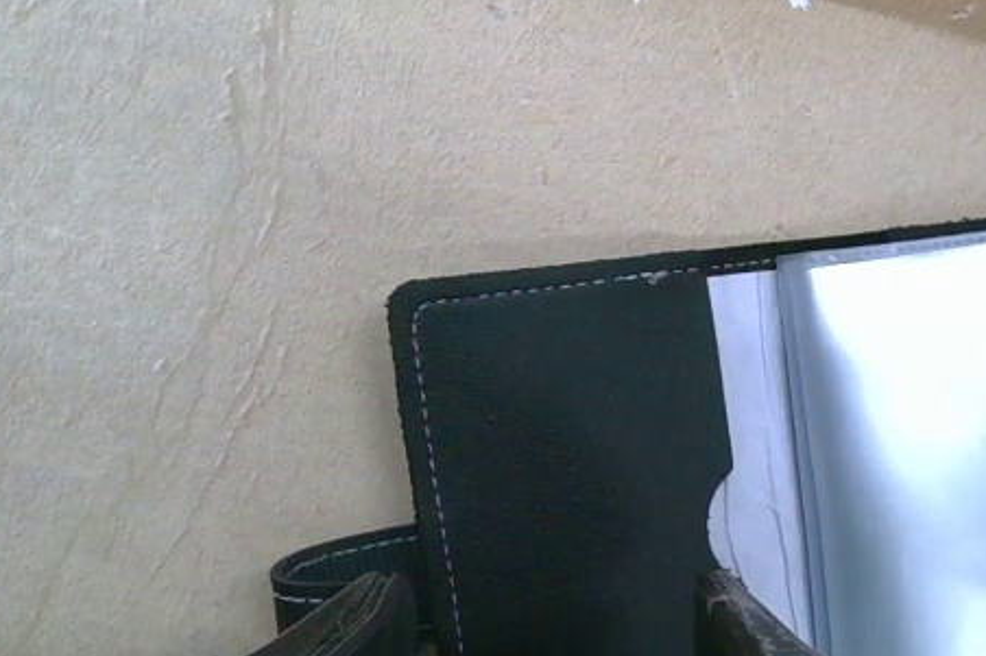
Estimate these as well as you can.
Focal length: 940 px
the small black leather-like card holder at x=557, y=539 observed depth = 16.7 centimetres
